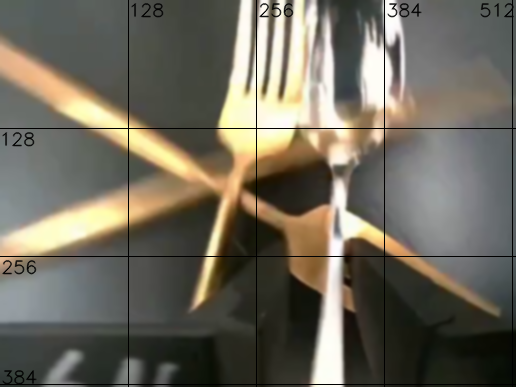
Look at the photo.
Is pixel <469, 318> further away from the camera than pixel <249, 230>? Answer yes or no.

No

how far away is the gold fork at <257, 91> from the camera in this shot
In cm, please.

10.6 centimetres

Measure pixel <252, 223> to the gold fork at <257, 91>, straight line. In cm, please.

4.0 centimetres

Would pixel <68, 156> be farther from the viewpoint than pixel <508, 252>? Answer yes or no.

Yes

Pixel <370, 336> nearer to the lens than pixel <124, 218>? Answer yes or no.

Yes

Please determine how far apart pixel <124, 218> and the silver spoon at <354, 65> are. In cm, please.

8.7 centimetres

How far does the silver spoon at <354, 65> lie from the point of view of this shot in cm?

9.4 centimetres

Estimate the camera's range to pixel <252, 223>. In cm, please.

10.8 centimetres

